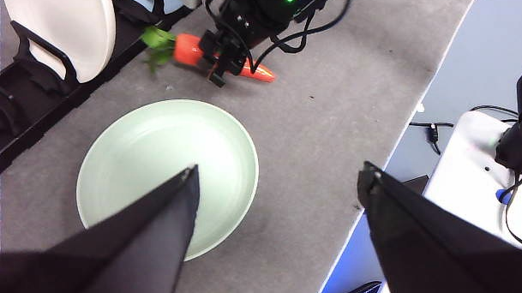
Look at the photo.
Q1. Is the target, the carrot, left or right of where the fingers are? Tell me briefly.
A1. Left, no doubt.

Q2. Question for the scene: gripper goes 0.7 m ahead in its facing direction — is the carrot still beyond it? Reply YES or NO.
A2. NO

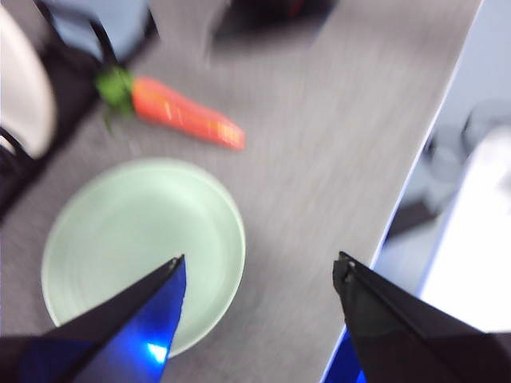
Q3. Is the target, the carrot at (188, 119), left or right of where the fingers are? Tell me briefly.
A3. Left, no doubt.

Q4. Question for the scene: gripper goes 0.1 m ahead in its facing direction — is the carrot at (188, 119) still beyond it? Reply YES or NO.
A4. YES

